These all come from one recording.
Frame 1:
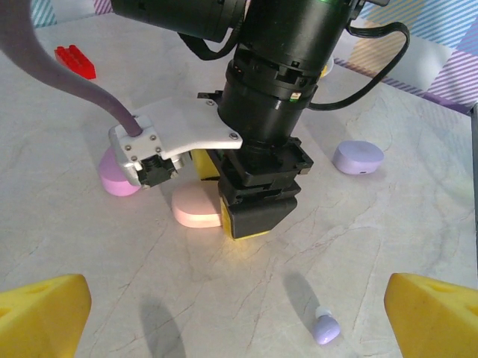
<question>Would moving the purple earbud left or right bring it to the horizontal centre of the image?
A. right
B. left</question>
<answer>B</answer>
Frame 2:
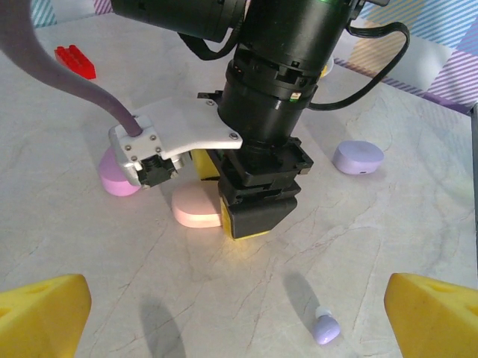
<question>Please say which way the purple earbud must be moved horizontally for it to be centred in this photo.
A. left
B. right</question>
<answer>A</answer>
